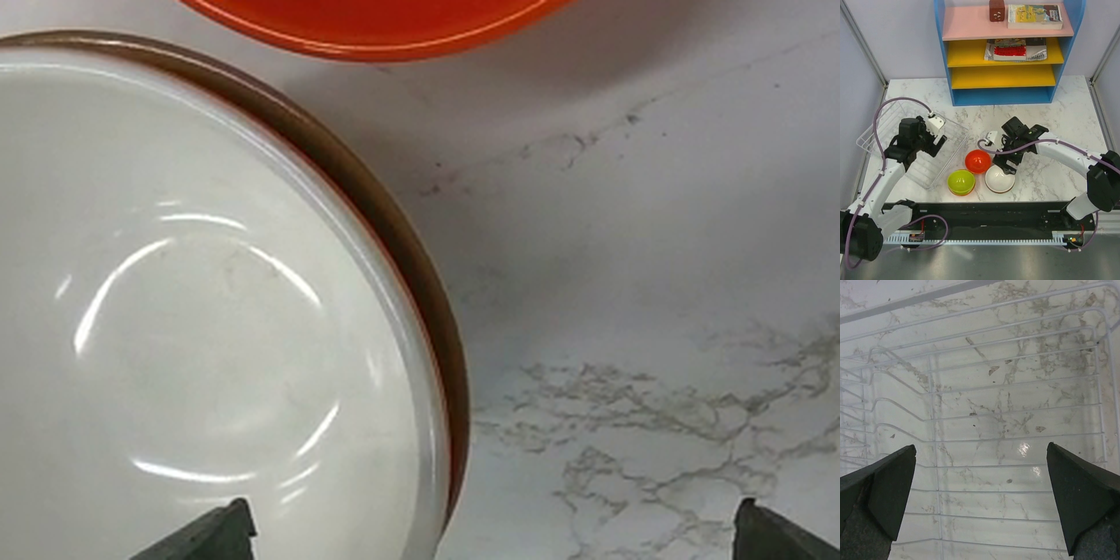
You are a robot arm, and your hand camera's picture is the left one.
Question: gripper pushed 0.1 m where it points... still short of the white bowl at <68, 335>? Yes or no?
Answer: no

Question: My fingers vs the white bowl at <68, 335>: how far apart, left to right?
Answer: Maybe 0.092 m left.

